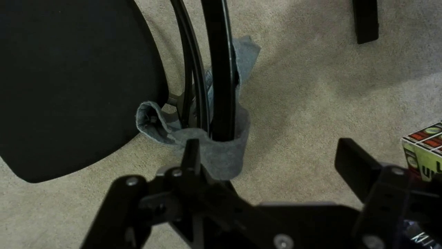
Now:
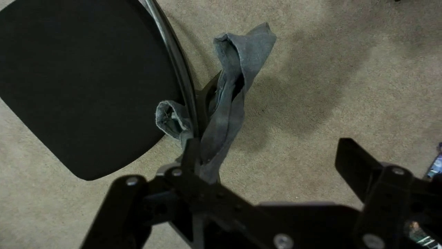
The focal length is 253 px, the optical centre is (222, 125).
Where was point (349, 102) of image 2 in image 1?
[311, 129]
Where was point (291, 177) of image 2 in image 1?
[250, 198]
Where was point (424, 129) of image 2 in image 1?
hidden
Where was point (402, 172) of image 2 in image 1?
on the gripper
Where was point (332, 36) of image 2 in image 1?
[302, 66]
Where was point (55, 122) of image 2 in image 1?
[4, 108]
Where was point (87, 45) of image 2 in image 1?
[63, 26]
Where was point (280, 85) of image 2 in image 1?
[251, 105]
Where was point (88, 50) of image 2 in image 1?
[63, 32]
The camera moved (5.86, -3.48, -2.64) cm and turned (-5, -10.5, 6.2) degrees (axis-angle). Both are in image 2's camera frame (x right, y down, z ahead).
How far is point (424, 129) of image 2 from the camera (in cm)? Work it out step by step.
In image 1: hidden, so can't triangulate
Depth ≈ 107.6 cm
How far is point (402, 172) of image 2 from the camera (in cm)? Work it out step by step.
In image 1: it moves with the camera, so can't triangulate
Depth ≈ 11.5 cm
